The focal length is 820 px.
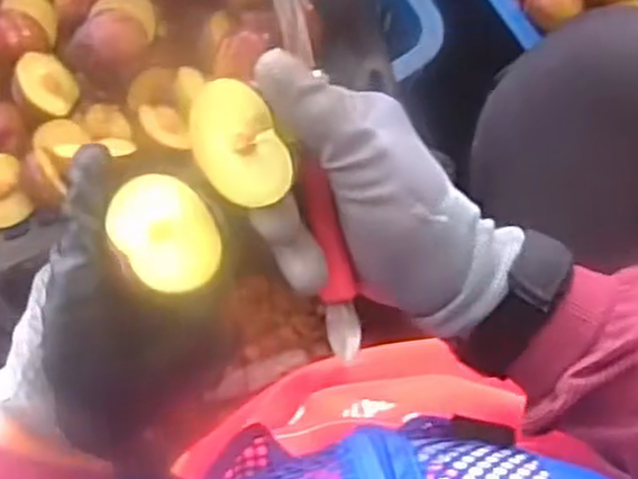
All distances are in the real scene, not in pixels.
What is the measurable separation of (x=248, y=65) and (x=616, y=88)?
0.279m

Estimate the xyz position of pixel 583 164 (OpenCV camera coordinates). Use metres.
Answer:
(0.174, -0.049, 0.550)

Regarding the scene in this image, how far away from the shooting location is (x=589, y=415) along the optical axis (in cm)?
35.9

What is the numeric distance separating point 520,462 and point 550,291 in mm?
70

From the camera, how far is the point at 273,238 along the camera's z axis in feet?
1.177

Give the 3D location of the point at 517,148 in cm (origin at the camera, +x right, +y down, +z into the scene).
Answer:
(13.3, -6.1, 55.8)

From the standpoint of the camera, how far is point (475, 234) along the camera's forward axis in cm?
34.9

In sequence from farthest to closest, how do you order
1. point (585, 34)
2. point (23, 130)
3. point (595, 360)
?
point (23, 130) → point (585, 34) → point (595, 360)

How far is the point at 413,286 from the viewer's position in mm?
357

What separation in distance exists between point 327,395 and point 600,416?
222mm

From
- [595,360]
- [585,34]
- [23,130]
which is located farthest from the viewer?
[23,130]

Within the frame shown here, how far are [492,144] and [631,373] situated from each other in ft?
0.816

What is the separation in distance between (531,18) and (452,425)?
0.375m

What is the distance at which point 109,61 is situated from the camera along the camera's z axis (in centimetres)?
64.3

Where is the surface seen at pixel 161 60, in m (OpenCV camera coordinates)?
(-0.136, -0.155, 0.704)

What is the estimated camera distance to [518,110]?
1.794 ft

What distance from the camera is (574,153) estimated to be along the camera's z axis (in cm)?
54.9

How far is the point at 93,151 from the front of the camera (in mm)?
354

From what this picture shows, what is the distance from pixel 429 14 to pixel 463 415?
1.177 feet

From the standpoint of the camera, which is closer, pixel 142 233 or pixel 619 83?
pixel 142 233

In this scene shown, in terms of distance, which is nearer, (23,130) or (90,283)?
(90,283)

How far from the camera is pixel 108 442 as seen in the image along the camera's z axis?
362 mm

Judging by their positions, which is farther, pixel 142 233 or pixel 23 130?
pixel 23 130
